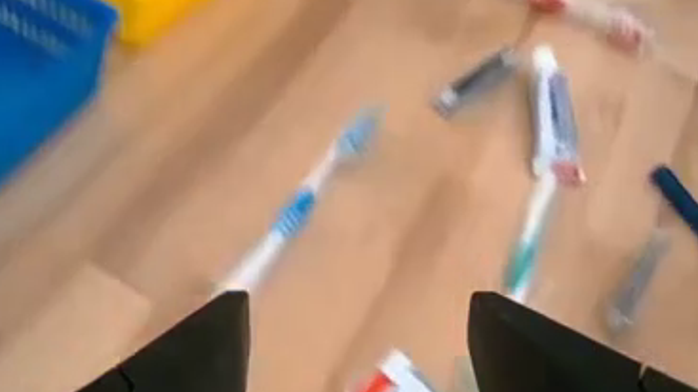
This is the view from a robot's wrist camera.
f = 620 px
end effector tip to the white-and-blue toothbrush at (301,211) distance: 9.0 in
